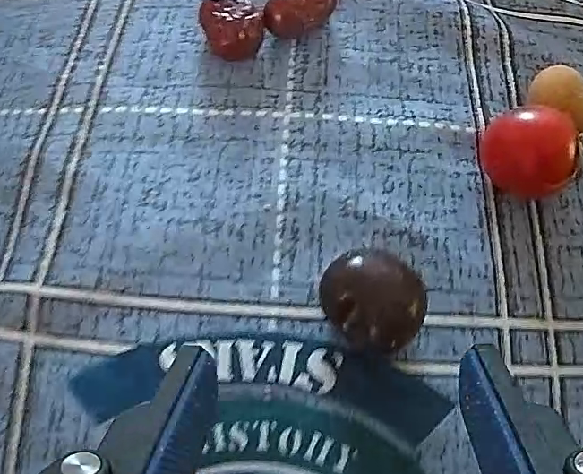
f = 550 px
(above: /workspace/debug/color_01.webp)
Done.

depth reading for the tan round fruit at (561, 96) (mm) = 169
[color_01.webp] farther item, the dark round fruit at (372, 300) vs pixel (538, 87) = pixel (538, 87)
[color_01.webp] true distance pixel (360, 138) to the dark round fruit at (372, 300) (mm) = 66
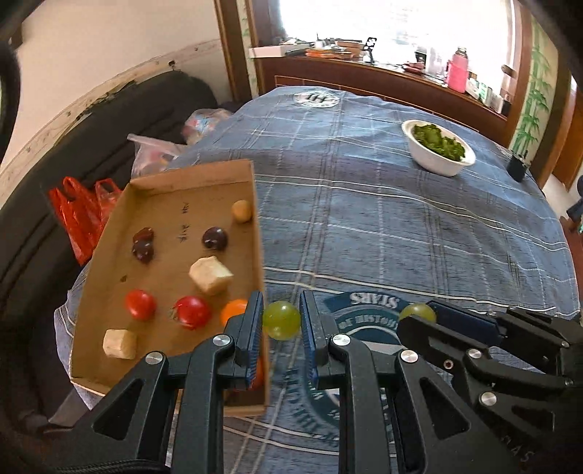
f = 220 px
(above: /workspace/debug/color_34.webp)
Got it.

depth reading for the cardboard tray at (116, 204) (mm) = 258
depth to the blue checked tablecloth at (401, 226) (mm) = 255
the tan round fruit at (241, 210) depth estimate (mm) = 262
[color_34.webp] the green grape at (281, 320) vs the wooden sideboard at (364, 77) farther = wooden sideboard
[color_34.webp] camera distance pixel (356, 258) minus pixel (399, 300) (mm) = 36
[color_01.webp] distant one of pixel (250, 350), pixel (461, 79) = pixel (461, 79)
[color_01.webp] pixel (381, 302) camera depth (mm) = 137
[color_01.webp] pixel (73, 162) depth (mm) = 176
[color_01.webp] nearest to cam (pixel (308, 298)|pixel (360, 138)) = pixel (308, 298)
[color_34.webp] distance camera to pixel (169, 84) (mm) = 847
